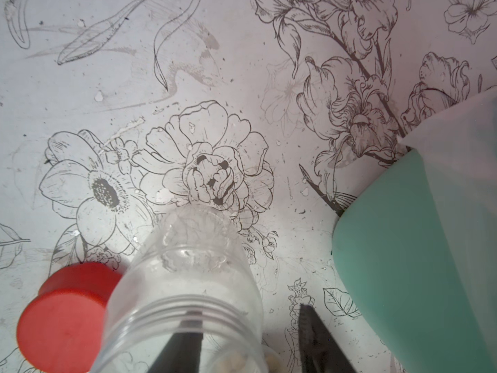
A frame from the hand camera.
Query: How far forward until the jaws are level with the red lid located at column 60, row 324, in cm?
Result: 4.1 cm
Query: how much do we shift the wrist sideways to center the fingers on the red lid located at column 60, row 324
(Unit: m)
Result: left by 0.133 m
